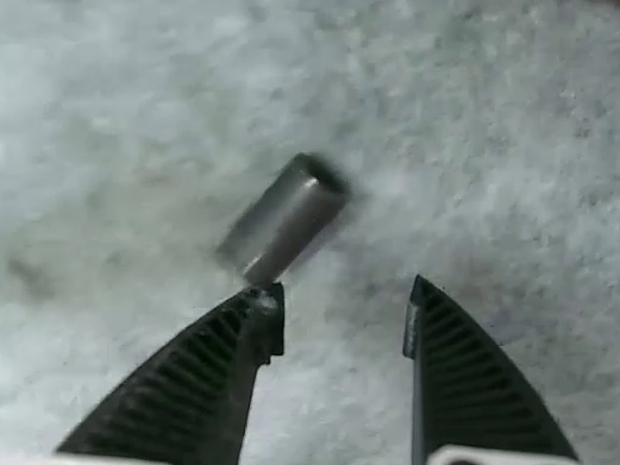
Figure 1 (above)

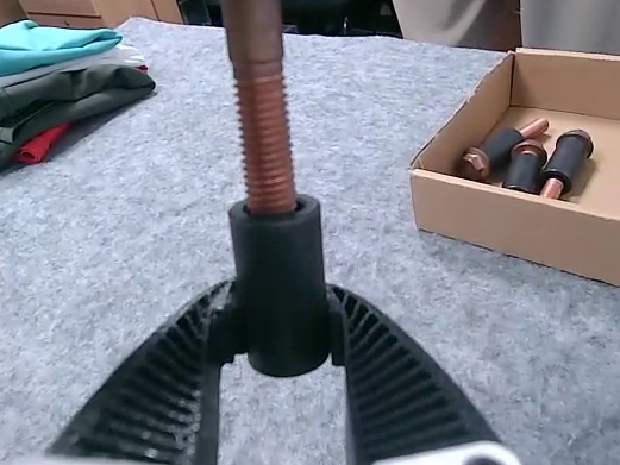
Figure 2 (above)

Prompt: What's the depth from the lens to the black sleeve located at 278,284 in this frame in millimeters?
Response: 115

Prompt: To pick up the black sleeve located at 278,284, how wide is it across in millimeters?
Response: 20

